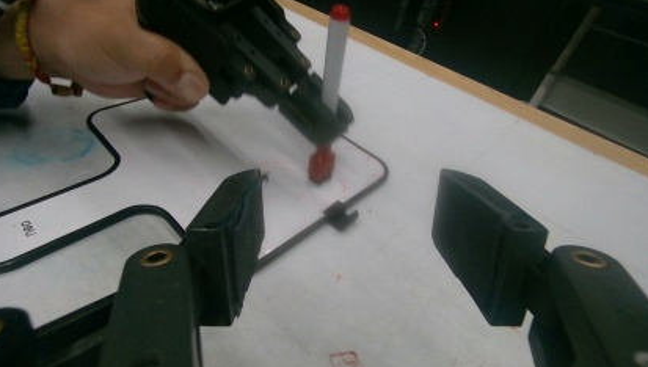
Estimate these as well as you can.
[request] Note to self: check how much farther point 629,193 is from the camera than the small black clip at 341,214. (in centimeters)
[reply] 7.8 cm
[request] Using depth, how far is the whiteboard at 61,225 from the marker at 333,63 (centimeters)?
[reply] 17.9 cm
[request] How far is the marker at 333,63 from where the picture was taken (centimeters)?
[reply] 18.0 cm
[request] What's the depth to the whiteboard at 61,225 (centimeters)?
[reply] 19.4 cm
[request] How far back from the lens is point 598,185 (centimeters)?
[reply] 31.2 cm
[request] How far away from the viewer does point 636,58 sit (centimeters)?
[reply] 124.6 cm
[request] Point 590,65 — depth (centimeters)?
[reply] 133.4 cm
